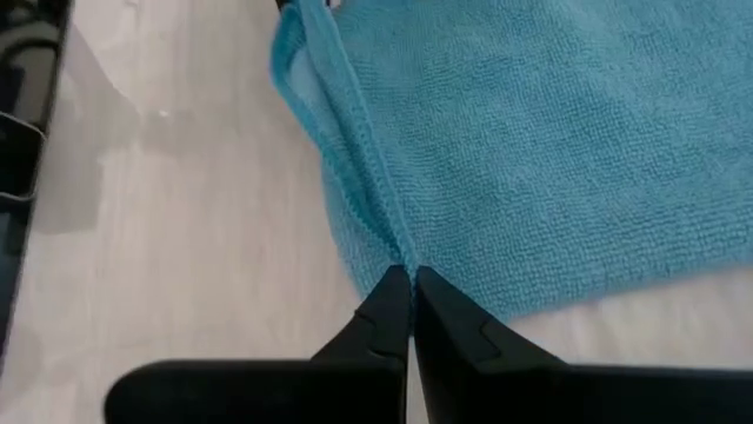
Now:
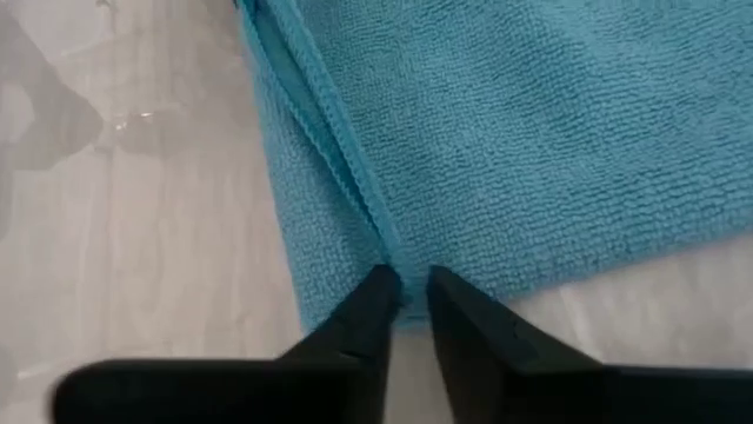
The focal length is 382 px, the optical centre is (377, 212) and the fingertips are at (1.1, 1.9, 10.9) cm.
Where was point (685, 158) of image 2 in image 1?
[714, 197]
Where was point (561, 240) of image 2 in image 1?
[613, 258]
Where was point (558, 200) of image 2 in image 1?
[609, 225]
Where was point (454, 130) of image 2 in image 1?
[515, 164]
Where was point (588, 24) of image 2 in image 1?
[630, 82]
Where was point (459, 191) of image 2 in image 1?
[523, 213]
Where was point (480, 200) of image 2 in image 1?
[543, 222]
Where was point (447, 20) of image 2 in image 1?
[504, 72]
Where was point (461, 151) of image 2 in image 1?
[524, 181]
